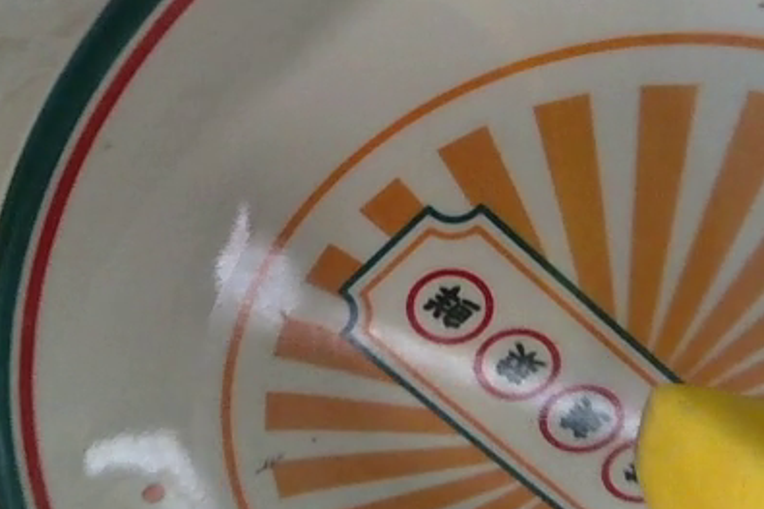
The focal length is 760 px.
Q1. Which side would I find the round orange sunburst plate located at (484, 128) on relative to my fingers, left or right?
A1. right

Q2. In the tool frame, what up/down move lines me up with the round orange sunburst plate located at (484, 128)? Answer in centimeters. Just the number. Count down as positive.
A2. -3

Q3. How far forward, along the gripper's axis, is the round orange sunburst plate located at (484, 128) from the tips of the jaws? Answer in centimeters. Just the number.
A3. 2

